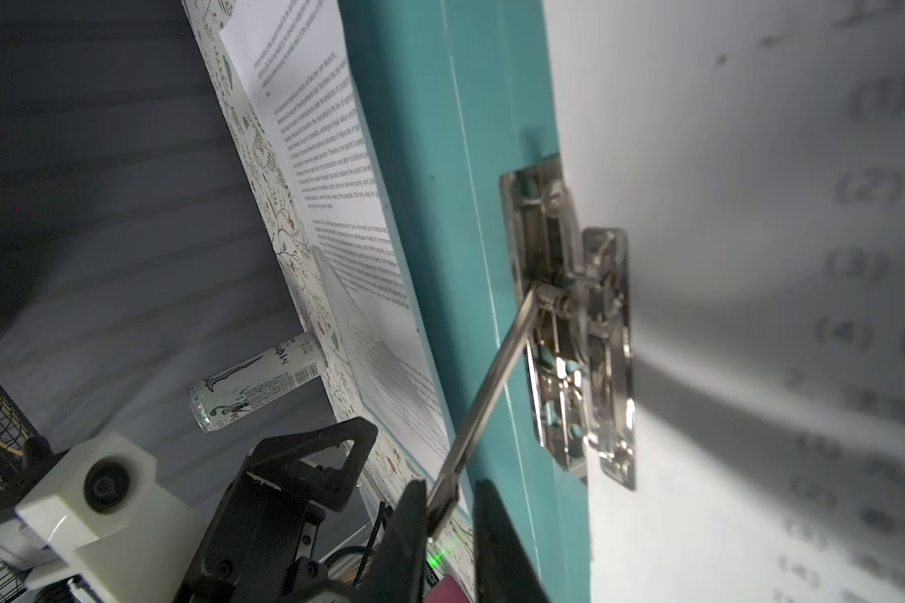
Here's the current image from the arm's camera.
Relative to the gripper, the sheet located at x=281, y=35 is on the left.
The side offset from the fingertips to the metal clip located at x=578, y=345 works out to 1.3 inches to the right.
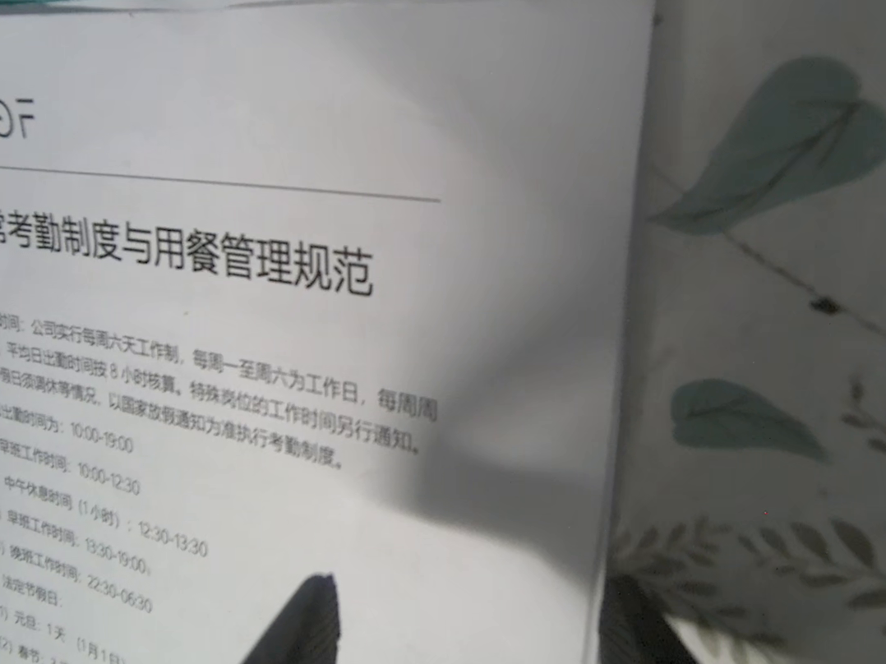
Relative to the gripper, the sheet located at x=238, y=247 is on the left.
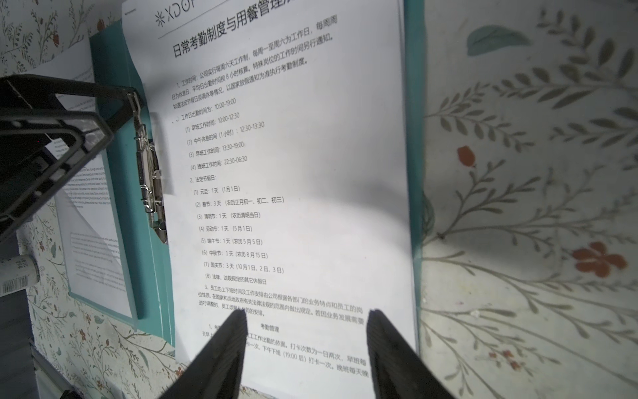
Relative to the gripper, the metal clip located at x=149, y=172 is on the left.
